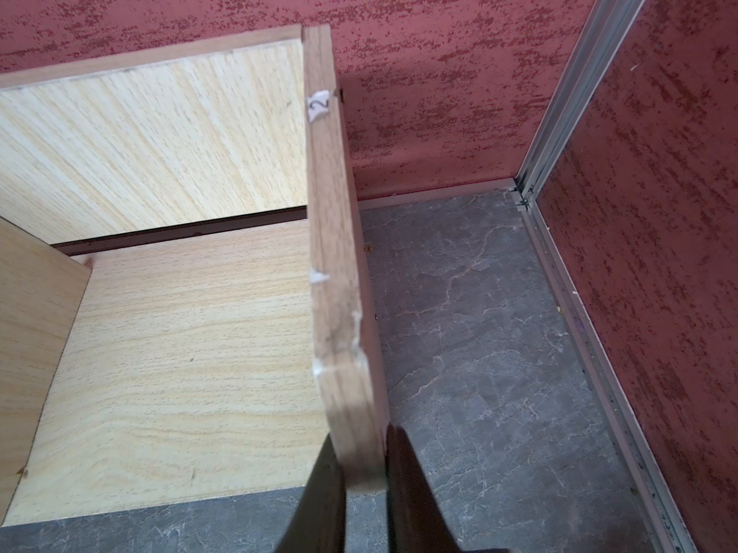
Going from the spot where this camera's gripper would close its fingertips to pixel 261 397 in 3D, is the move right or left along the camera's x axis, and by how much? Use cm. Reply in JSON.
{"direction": "left", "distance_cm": 5.7}

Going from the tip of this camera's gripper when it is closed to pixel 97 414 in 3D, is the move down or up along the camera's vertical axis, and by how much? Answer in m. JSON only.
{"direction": "down", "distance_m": 0.022}

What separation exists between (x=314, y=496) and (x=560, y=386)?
0.421 meters

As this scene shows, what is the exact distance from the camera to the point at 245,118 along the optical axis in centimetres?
13.6

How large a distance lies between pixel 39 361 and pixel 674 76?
21.88 inches

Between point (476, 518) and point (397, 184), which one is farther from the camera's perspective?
point (397, 184)

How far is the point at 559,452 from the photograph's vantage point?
36.7cm

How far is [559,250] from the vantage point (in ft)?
1.733

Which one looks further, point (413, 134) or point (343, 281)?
point (413, 134)

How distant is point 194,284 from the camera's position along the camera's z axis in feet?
0.657

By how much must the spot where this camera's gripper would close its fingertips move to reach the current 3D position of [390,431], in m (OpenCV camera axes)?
(0.008, -0.008, -0.006)

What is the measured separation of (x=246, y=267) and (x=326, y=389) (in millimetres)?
159

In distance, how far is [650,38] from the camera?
32.5 centimetres

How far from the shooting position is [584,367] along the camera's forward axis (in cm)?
41.4

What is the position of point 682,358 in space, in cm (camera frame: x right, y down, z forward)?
(34.0, 8.3, 34.5)

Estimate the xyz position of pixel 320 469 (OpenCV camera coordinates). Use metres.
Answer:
(-0.012, 0.044, 0.076)

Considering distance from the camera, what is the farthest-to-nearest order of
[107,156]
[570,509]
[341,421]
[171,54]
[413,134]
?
[413,134], [570,509], [107,156], [171,54], [341,421]

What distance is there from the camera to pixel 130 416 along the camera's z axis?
168mm

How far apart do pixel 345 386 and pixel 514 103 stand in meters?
0.504

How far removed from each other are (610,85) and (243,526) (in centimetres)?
65.2

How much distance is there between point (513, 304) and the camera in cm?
44.5

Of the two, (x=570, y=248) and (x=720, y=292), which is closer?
(x=720, y=292)

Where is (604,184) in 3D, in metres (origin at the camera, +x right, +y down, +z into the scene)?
(0.311, -0.114, 0.416)

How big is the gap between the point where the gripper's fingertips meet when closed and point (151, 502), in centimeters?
13.0

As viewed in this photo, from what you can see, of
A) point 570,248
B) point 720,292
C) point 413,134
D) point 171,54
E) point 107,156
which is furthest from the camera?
point 570,248

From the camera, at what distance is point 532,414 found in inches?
15.15

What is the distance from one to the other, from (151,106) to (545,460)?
0.461m
